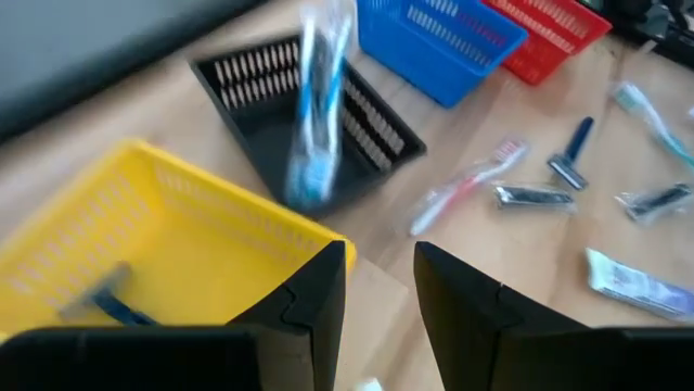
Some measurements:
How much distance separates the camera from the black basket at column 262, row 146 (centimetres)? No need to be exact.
roughly 29cm
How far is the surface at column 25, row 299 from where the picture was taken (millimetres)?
roughly 179mm
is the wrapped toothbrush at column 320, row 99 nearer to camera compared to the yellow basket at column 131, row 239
nope
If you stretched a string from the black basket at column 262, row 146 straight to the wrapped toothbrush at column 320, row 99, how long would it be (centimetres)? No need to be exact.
roughly 6cm
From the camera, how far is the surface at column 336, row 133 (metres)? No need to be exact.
roughly 0.26m
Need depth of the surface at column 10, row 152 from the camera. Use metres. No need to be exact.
roughly 0.25m
